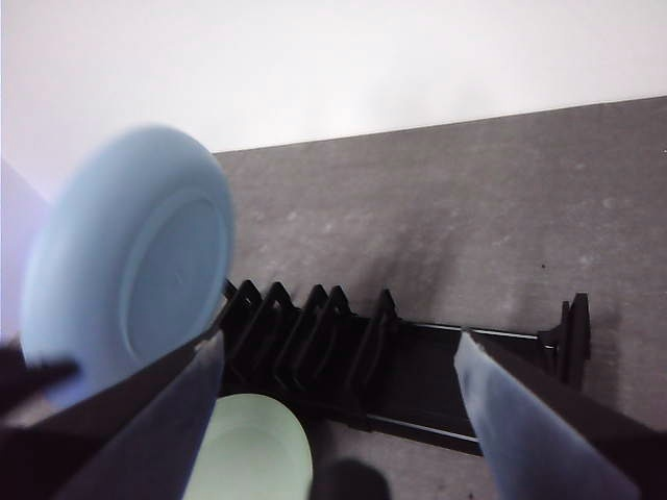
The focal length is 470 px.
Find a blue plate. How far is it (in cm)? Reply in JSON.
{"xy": [128, 265], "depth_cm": 28.9}
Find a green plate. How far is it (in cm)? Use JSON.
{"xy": [253, 455], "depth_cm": 46.4}
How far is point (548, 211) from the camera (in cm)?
53.6
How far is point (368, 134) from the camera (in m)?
0.811
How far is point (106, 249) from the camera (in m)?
0.270
